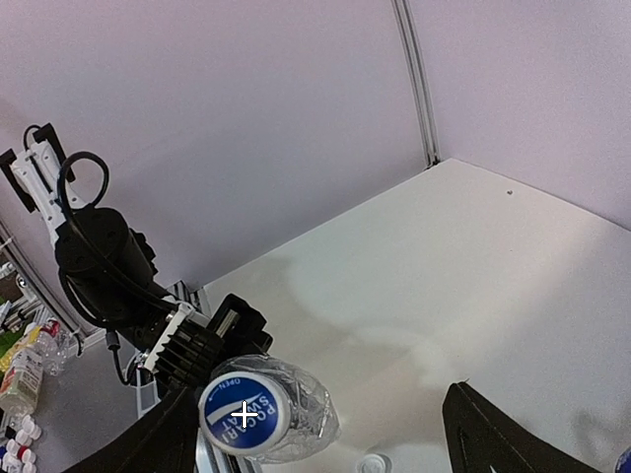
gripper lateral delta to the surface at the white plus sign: Left: 2.5 cm
